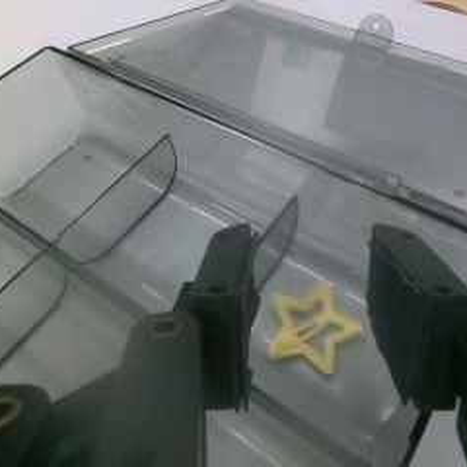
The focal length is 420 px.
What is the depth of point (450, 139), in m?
0.185
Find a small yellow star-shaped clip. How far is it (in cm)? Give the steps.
Position in the image: (314, 331)
Endpoints: (277, 314), (353, 337)
Apparent size = sqrt((353 - 277)^2 + (337 - 314)^2) = 79 px
Real size ≈ 2.6 cm
Distance = focal length * real size / apparent size = 420 * 2.6 / 79 = 13.8 cm
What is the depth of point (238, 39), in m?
0.234
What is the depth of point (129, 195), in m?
0.159
